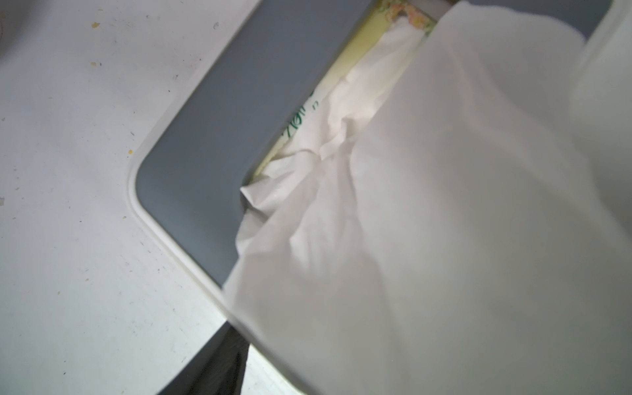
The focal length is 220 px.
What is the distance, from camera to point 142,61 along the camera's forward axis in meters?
0.174

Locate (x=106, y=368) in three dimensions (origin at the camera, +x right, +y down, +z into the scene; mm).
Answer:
(-140, 107, 147)

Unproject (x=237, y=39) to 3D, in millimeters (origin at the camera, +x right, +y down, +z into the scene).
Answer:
(-45, -84, 127)

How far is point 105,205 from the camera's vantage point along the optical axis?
0.162 meters

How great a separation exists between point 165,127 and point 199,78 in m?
0.034

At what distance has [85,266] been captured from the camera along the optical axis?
6.26 inches

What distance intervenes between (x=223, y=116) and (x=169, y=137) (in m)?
0.036

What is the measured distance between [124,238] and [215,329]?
0.090 m

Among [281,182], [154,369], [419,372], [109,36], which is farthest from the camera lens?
[109,36]

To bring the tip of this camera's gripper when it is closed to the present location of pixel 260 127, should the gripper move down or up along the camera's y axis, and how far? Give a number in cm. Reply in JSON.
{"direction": "up", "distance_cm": 8.3}

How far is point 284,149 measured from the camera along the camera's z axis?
114mm

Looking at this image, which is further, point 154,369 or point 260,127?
point 154,369

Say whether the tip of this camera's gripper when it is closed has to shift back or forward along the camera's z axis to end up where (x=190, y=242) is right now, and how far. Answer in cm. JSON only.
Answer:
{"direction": "forward", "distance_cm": 2.5}

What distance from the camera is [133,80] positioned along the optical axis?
6.80 inches

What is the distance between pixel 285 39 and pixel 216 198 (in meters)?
0.087

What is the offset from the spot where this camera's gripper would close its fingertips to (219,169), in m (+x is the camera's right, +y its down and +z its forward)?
(-0.052, -0.063, 0.021)

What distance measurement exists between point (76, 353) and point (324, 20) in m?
0.253

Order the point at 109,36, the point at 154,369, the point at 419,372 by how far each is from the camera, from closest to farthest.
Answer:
the point at 419,372, the point at 154,369, the point at 109,36

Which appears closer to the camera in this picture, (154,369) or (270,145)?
(270,145)

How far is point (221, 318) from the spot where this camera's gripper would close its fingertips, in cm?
7.8

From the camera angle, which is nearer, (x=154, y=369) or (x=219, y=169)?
(x=219, y=169)

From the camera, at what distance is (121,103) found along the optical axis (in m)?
0.172

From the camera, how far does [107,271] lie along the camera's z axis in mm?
156

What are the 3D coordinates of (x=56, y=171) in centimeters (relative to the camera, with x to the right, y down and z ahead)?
(-20.3, -1.8, 17.3)

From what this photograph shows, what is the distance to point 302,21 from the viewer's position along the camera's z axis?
0.387ft

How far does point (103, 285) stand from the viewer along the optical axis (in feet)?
0.508

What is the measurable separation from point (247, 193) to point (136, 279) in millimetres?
112
